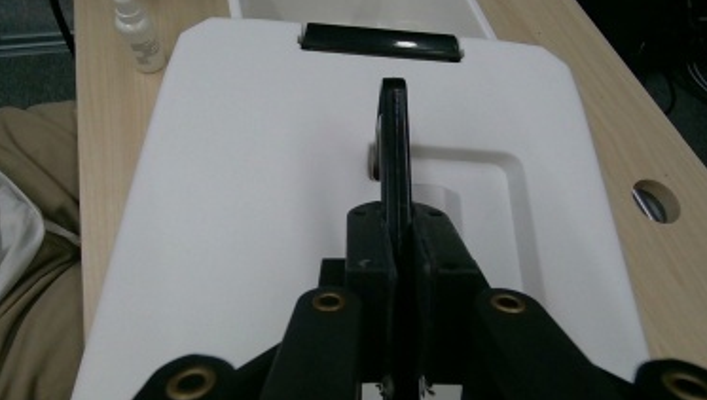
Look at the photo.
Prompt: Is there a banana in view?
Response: No, there is no banana in view.

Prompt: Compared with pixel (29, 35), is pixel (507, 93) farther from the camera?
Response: no

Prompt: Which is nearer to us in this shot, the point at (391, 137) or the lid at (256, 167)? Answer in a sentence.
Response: Weighing the point at (391, 137) against the lid at (256, 167) for camera distance, the nearer is the point at (391, 137).

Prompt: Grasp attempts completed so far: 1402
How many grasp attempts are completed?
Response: 1402 grasp attempts

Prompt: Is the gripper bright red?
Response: The gripper is actually black, not bright red.

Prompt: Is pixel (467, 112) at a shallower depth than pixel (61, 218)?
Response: yes

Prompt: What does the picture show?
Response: A black gripper holds a thin dark object upright above a large white panel on a light wooden table, with a small bottle near the far left corner.

